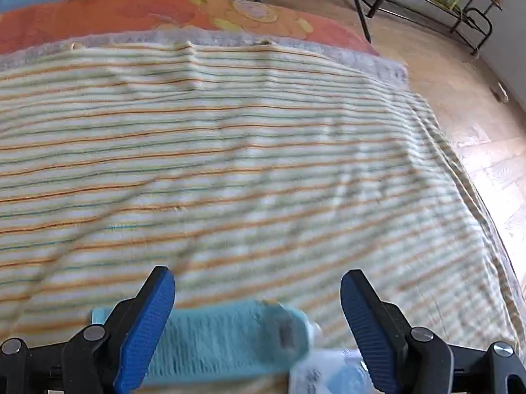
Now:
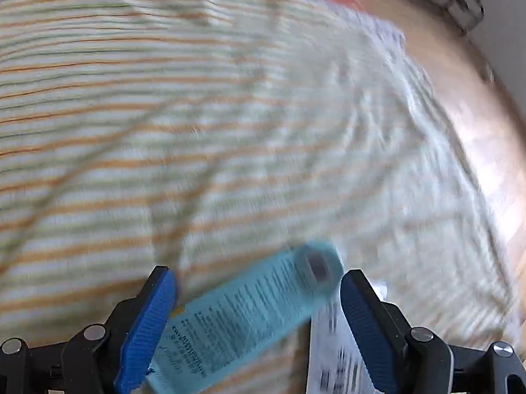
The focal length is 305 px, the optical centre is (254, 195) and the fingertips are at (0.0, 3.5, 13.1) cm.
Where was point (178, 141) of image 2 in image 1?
[158, 220]
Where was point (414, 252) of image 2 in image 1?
[411, 310]
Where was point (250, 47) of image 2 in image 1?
[235, 111]
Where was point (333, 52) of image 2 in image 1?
[326, 103]
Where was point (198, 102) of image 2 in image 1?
[179, 177]
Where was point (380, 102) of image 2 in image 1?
[377, 152]
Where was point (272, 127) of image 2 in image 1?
[255, 197]
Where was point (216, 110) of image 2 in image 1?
[198, 185]
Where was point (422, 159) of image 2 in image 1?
[423, 208]
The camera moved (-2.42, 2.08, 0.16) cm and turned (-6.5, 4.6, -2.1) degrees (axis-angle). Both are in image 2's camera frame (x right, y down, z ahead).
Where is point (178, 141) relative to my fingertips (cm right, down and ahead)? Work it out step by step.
In image 1: (158, 220)
Lens distortion: small
Corrected for the turn = (158, 220) rotated by (6.5, -4.6, 2.1) degrees = (130, 181)
Shift in x = 130 − 178 = -48 px
Pixels from centre = 130 − 254 = -124 px
Depth = (focal length × move right − pixels from centre × move ahead) ÷ shift = (305 × (-2.42) − (-124) × 0.16) ÷ (-48) = (-738.1 − (-19.84)) ÷ (-48) = -718.26 ÷ (-48) = 15.0 cm
Right of the camera ≈ -3.9 cm
Down from the camera ≈ -2.8 cm
From the fingertips = (right, down, depth) − fingertips = (-3.9, -2.8, 15.0) − (0.0, 3.5, 13.1) = (-3.9, -6.3, 1.9) cm
Between the fingers? no
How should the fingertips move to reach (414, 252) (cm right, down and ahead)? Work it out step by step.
In image 1: (411, 310)
Lens distortion: large, but it has little effect on this depth
Corrected for the turn = (411, 310) rotated by (6.5, -4.6, 2.1) degrees = (373, 273)
Shift in x = 373 − 414 = -41 px
Pixels from centre = 373 − 254 = 119 px
Depth = (focal length × move right − pixels from centre × move ahead) ÷ shift = (305 × (-2.42) − 119 × 0.16) ÷ (-41) = (-738.1 − 19.04) ÷ (-41) = -757.14 ÷ (-41) = 18.5 cm
Right of the camera ≈ 10.9 cm
Down from the camera ≈ 3.9 cm
From the fingertips = (right, down, depth) − fingertips = (10.9, 3.9, 18.5) − (0.0, 3.5, 13.1) = (10.9, 0.4, 5.4) cm
Between the fingers? no
